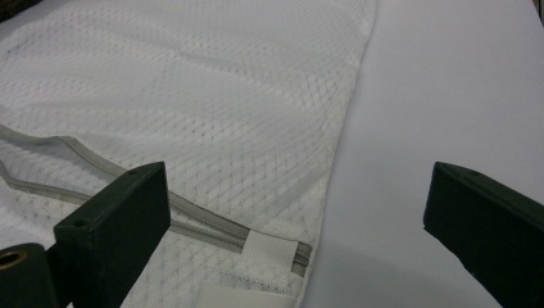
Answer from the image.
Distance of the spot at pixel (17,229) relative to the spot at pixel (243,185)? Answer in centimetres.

Estimated: 11.3 cm.

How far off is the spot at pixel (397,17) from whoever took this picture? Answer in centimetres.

Approximately 26.5 cm.

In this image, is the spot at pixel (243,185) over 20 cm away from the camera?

No

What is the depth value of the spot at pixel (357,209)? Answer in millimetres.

It's 144 mm away.

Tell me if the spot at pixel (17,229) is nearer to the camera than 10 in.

Yes

